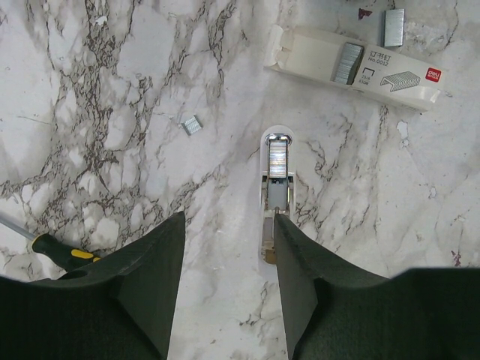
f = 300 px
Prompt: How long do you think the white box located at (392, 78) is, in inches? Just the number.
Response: 4.7

